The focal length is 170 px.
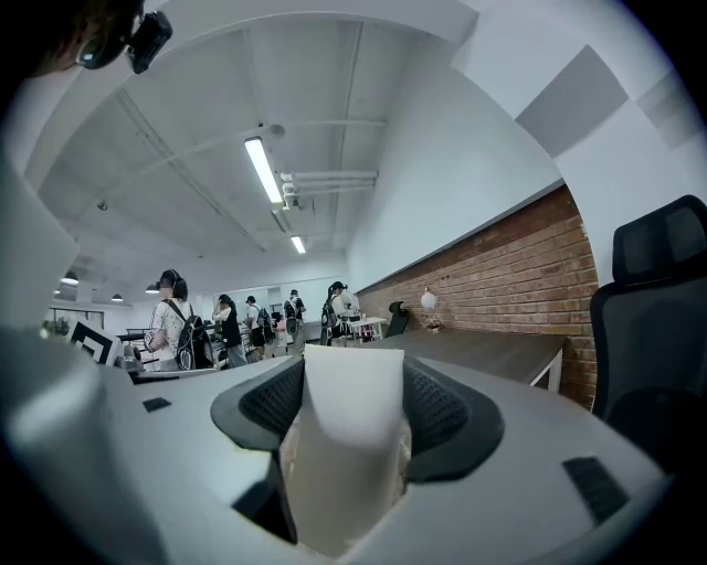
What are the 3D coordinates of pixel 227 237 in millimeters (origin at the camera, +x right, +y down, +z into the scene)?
(-3753, -1270, 4132)

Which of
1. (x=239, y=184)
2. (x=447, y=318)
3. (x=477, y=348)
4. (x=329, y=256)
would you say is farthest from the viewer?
(x=329, y=256)

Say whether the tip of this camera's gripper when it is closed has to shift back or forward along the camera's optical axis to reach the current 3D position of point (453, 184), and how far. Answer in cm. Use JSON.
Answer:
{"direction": "forward", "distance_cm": 83.0}

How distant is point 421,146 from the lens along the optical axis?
1121mm

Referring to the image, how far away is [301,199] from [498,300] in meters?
3.027

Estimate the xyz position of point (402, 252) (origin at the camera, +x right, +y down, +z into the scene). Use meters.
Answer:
(0.552, -0.330, 1.855)

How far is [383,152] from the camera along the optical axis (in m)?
1.783

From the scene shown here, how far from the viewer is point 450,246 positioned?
1.189 metres

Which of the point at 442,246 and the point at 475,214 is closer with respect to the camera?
the point at 475,214

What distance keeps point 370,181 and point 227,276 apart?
5558 mm

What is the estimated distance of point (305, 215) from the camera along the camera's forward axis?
10.267ft

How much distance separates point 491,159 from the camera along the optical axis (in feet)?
2.021

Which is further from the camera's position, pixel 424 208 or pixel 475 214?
pixel 424 208

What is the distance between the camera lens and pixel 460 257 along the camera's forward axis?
117.9cm

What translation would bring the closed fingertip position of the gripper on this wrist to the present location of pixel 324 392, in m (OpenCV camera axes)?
(-0.011, 0.012, -0.021)

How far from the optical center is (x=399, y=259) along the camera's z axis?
6.445 ft

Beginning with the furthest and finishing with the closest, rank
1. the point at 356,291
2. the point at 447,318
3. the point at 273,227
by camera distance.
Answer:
the point at 356,291
the point at 273,227
the point at 447,318

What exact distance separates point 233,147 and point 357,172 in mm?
1841

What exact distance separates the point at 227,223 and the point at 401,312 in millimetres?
4509

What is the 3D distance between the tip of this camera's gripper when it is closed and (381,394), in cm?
3.4

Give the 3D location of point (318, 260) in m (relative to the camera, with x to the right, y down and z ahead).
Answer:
(-1.218, -0.676, 5.567)

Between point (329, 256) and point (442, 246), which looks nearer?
point (442, 246)

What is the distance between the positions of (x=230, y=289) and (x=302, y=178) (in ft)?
16.159

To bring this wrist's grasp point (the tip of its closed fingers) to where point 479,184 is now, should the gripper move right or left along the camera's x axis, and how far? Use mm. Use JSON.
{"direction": "right", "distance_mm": 723}

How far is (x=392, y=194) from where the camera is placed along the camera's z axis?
1818 millimetres

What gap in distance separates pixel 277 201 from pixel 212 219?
2.309m

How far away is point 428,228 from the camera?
1.325 m
